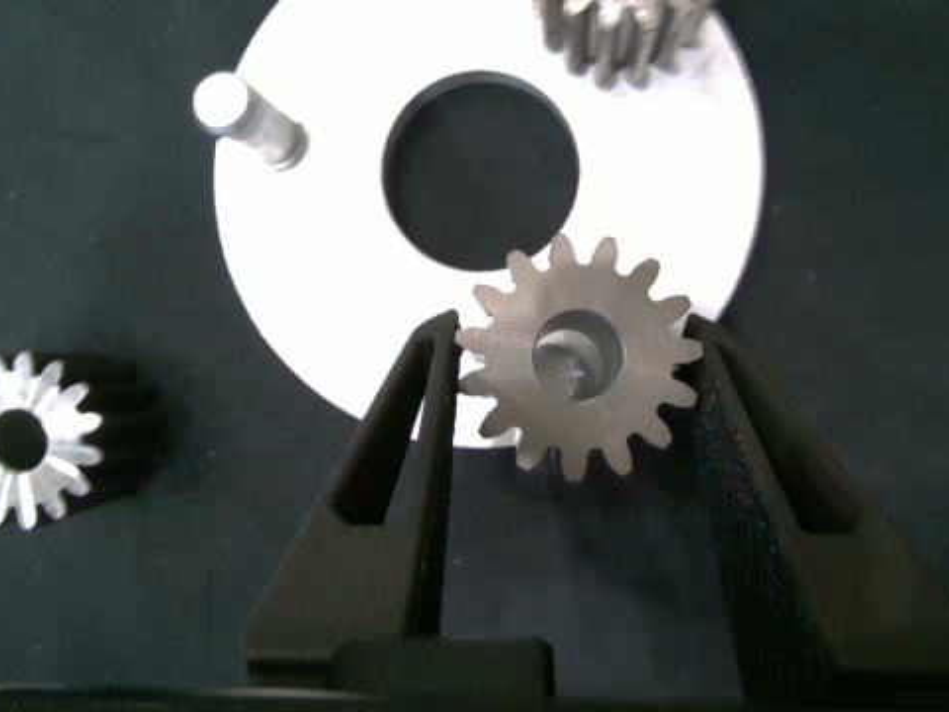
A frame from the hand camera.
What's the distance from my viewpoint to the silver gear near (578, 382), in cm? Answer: around 11.1cm
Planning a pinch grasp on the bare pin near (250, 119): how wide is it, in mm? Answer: around 11mm
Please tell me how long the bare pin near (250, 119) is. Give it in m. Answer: around 0.029m
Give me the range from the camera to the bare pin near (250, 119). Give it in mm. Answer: around 139mm
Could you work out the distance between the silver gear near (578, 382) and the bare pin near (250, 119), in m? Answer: around 0.093m
